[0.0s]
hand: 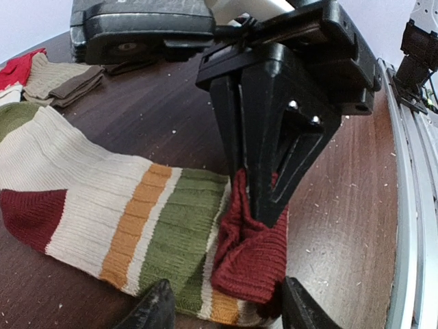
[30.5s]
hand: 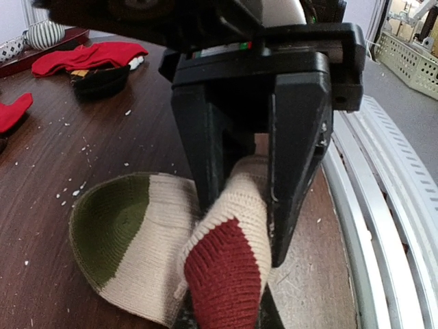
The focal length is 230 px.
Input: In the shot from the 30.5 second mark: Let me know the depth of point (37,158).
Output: Relative to the camera, point (37,158) sits at a depth of 0.161 meters.
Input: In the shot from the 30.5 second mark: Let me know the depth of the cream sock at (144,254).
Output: In camera coordinates, the cream sock at (144,254) has a depth of 0.108 meters.
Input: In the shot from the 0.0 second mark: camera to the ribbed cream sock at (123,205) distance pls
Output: The ribbed cream sock at (123,205) lies at roughly 0.125 meters from the camera.
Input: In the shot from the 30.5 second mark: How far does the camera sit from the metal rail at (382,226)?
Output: In camera coordinates, the metal rail at (382,226) has a depth of 0.140 meters.
